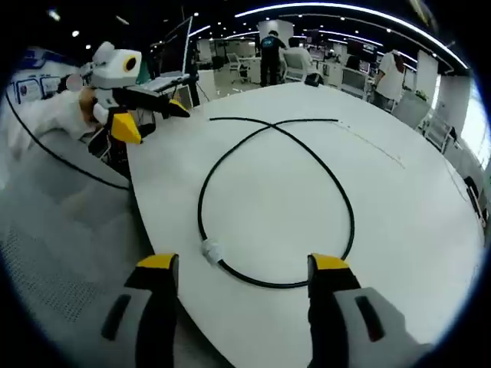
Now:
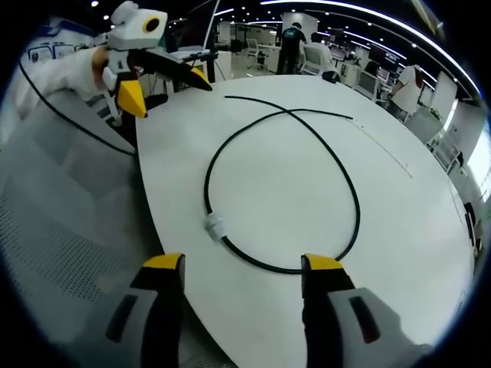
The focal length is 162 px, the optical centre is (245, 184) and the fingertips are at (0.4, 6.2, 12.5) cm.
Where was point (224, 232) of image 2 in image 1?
[220, 256]
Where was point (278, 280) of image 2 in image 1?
[278, 294]
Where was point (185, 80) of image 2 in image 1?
[166, 111]
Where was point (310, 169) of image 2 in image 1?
[298, 181]
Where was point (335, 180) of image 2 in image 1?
[325, 187]
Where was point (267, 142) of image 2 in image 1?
[255, 161]
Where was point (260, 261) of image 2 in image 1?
[259, 280]
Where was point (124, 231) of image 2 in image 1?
[126, 260]
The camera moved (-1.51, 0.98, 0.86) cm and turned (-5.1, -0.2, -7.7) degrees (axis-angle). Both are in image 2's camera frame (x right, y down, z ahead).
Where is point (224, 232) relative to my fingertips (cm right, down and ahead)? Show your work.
Match in image 1: (220, 256)
Lens distortion: too large to triangulate
Depth ≈ 18.9 cm
Right of the camera = (x - centre x) × depth / focal length = (224 - 245) × 18.9 / 162 = -2.4 cm
Down from the camera = (y - centre y) × depth / focal length = (232 - 184) × 18.9 / 162 = 5.6 cm
From the fingertips = (right, down, depth) - fingertips = (-2.4, 5.6, 18.9) - (0.4, 6.2, 12.5) = (-2.8, -0.6, 6.4) cm
Would the fingertips close on that exact spot? no
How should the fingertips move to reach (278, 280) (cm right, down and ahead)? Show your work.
Match in image 1: (278, 294)
Lens distortion: too large to triangulate
Depth ≈ 15.9 cm
Right of the camera ≈ 3.8 cm
Down from the camera ≈ 10.9 cm
From the fingertips = (right, down, depth) - fingertips = (3.8, 10.9, 15.9) - (0.4, 6.2, 12.5) = (3.4, 4.7, 3.4) cm
Would the fingertips close on that exact spot? no
